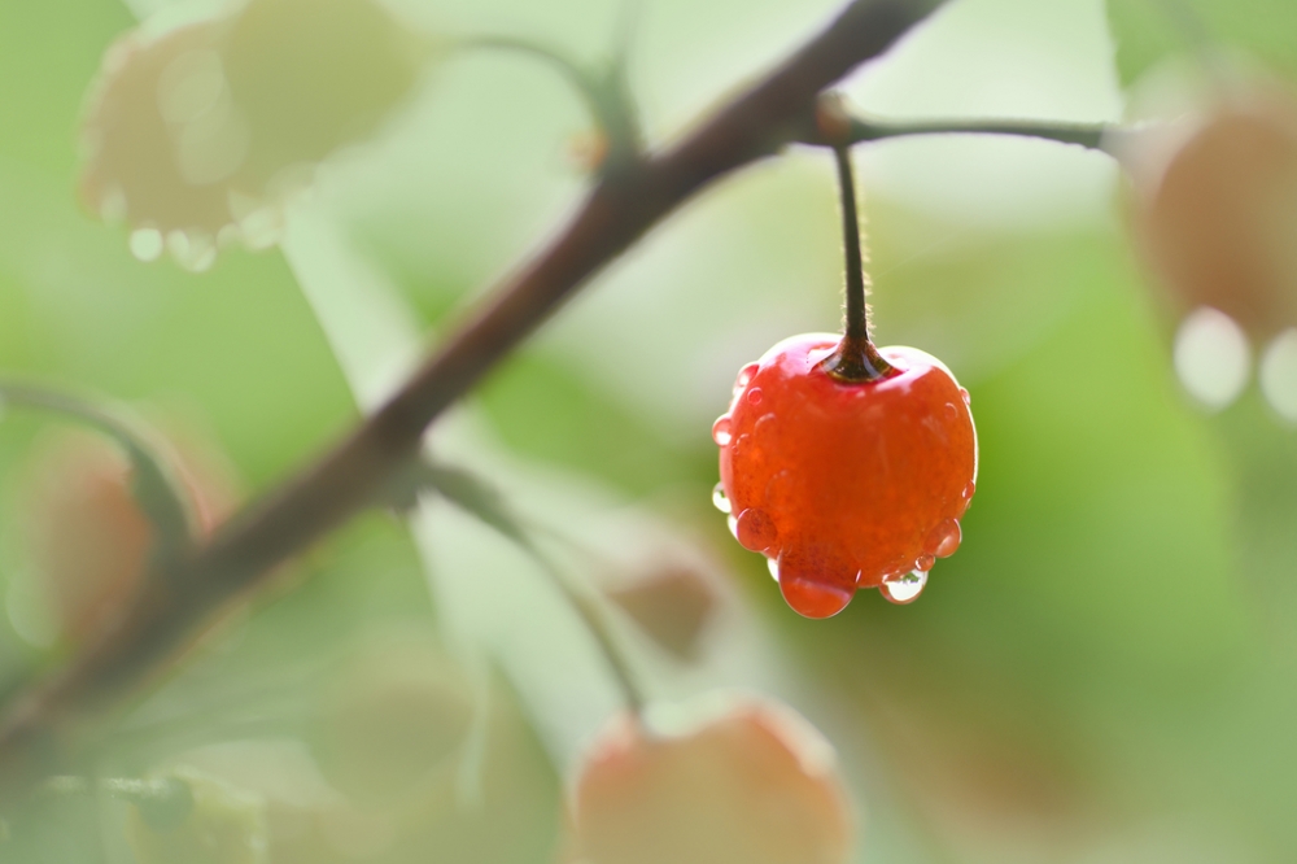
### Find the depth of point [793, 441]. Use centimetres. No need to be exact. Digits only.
6

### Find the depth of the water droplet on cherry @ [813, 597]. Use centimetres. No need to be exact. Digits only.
6

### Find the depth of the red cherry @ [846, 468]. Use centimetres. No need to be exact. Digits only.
6

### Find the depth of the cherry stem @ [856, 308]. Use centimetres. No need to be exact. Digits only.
6

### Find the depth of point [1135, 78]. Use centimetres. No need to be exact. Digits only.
9

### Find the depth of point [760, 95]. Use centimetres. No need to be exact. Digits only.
7

